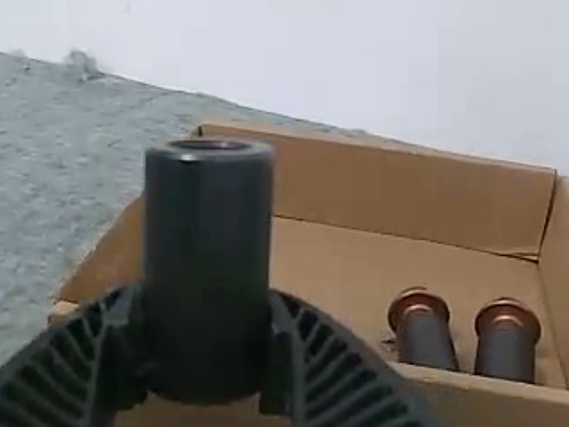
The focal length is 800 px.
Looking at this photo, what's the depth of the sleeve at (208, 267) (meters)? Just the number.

0.112

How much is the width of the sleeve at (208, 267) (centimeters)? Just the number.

1.8

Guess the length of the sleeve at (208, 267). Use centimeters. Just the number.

3.8

